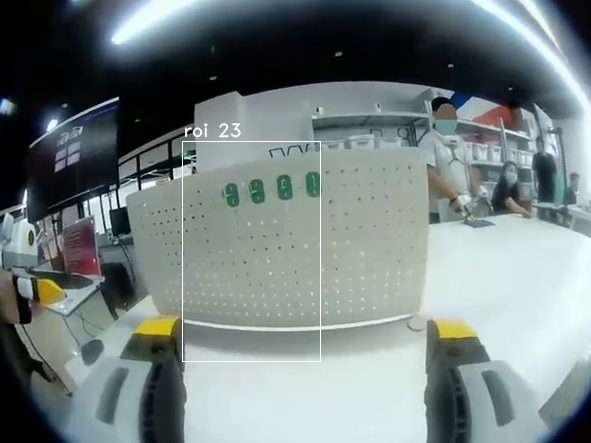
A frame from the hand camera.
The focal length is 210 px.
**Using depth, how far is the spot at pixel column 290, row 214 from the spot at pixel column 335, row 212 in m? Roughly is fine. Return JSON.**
{"value_m": 0.08}

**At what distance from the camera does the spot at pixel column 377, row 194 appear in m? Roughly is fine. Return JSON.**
{"value_m": 0.34}

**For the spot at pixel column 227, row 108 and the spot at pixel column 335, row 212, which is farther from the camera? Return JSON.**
{"value": "spot at pixel column 227, row 108"}

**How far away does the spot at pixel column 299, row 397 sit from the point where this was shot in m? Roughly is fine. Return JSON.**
{"value_m": 0.24}

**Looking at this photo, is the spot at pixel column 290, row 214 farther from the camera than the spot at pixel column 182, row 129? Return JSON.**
{"value": false}

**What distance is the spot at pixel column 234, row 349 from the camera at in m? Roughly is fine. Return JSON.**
{"value_m": 0.37}

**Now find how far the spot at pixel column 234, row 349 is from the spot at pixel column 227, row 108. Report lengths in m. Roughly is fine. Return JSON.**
{"value_m": 3.00}

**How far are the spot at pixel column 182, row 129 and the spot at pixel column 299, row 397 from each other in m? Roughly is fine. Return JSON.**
{"value_m": 4.35}

